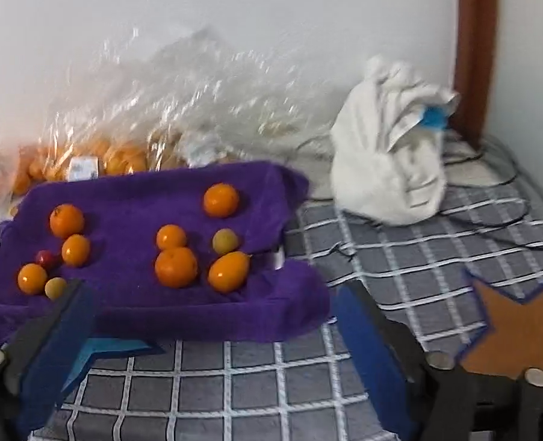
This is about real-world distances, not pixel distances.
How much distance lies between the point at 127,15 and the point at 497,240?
0.570 metres

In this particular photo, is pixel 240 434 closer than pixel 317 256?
Yes

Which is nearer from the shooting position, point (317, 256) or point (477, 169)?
point (317, 256)

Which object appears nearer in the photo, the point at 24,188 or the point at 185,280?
the point at 185,280

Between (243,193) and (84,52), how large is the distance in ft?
1.088

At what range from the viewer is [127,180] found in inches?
17.25

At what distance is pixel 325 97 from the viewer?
50.5cm

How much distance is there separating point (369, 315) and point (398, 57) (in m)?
0.570

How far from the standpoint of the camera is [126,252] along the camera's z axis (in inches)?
15.24

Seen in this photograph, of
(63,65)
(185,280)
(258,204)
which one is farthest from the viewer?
(63,65)

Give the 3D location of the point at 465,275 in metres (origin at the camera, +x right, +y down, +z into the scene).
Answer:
(0.197, 0.059, 0.336)

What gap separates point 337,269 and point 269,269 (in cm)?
6.7

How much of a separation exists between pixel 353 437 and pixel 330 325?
0.345 ft

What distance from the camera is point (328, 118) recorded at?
0.515 meters

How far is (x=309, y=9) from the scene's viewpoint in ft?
1.591

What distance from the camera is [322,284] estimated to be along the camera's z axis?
0.321m

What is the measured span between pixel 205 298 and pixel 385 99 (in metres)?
0.296

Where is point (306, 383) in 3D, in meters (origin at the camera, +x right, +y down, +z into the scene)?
(0.031, 0.131, 0.277)

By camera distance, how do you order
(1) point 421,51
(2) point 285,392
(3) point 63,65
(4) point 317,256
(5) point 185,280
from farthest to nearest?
(1) point 421,51 → (3) point 63,65 → (4) point 317,256 → (5) point 185,280 → (2) point 285,392

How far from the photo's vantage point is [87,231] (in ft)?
1.351

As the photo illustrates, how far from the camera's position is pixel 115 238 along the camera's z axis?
0.403 meters

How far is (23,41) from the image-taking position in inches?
16.92

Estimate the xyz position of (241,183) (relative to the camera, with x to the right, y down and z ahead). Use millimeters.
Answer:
(-35, -44, 440)
